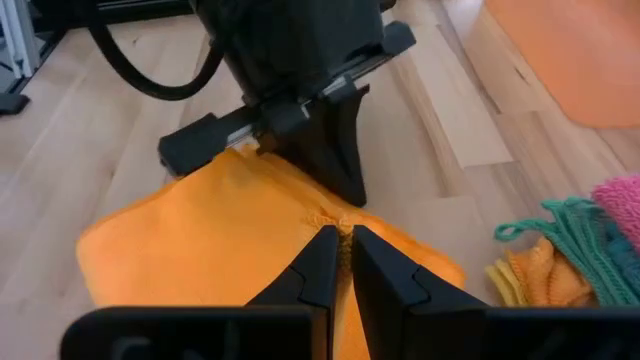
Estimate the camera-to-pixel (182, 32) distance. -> approx. 403 mm
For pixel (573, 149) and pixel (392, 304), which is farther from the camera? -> pixel (573, 149)
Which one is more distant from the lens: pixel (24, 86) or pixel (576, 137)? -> pixel (24, 86)
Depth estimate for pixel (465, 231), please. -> approx. 211 mm
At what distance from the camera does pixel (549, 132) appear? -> approx. 256 mm
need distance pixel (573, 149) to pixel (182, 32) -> approx. 429 mm
